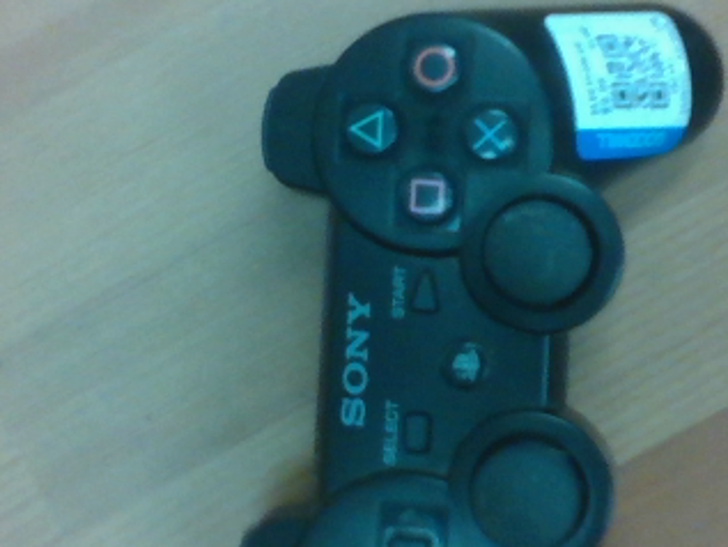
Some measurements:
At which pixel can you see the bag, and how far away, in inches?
No bag in view
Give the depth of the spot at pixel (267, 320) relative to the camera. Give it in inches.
Roughly 11.7 in
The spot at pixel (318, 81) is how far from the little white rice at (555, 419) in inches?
Not in frame
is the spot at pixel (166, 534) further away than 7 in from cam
Yes
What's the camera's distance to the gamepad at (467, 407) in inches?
Roughly 10.2 in
